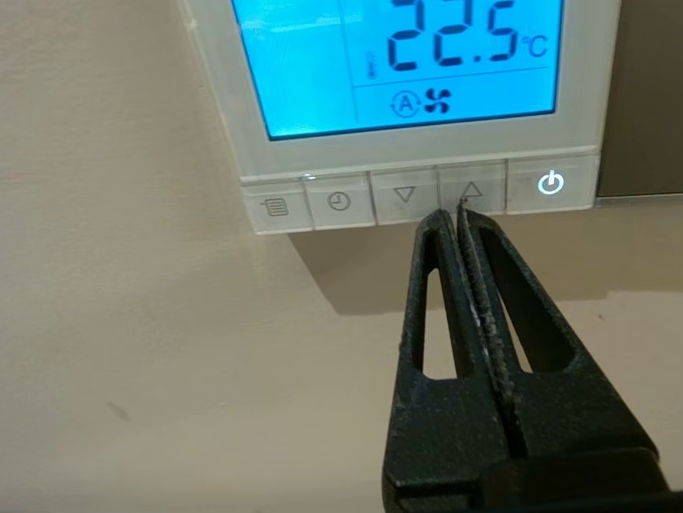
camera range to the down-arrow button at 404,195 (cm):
12
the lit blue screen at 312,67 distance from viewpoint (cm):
11
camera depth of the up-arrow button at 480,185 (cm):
12
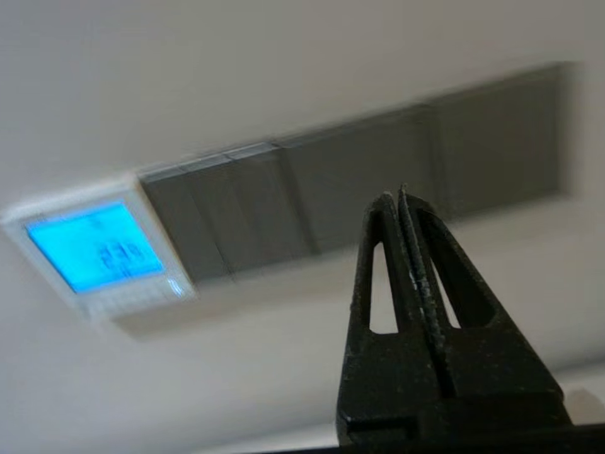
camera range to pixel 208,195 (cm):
27
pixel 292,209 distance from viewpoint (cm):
26
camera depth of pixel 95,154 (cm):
26
